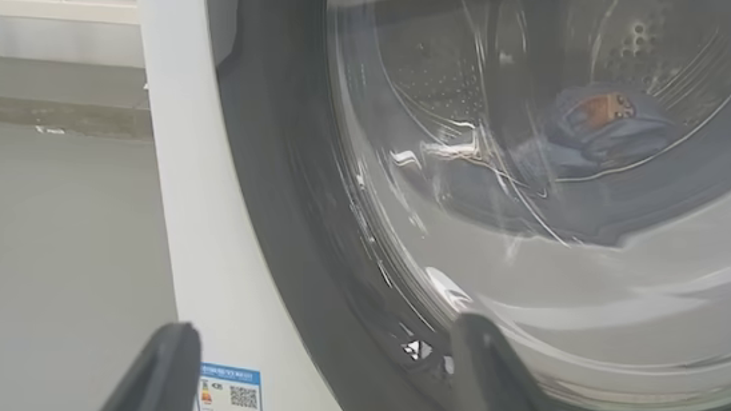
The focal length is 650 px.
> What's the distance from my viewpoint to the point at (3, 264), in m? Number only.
0.936
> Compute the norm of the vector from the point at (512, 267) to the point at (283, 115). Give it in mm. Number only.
219
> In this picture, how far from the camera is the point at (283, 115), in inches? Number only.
17.5
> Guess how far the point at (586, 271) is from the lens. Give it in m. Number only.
0.513
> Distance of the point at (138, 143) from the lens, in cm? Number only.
129.6
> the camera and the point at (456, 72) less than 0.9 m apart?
Yes
